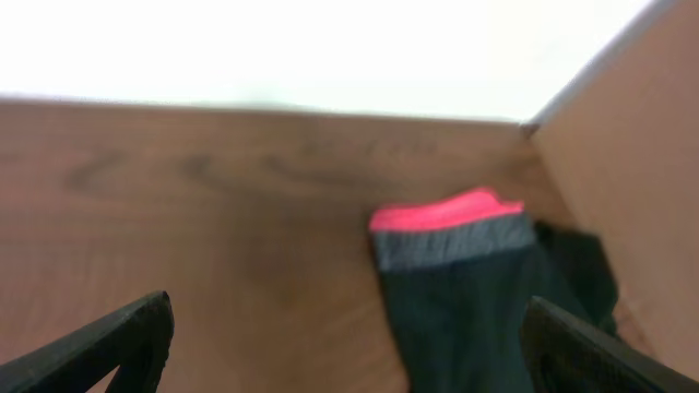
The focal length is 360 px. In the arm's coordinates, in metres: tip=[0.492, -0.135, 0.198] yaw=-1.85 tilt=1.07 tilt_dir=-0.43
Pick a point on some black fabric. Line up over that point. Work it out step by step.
Black fabric: pixel (454, 301)
Going straight down, the gripper lands: below the picture
Offset right in the picture ≈ 0.157 m
Offset up in the picture ≈ 0.085 m
Picture right, in the arm's axes = (cos(yaw), sin(yaw)) = (cos(-1.85), sin(-1.85)) = (-0.276, -0.961)
Picture up, in the arm's axes = (-sin(yaw), cos(yaw)) = (0.961, -0.276)
Move = offset right · picture right + offset up · picture up = 0.157 · (-0.276, -0.961) + 0.085 · (0.961, -0.276) = (0.038, -0.174) m
New position = tip + move = (0.492, -0.135) + (0.038, -0.174) = (0.530, -0.309) m
Distance to move = √(0.038² + (-0.174)²) = 0.178 m
Lined up before moving (within 0.02 m)? 0.178 ≥ 0.02, so no
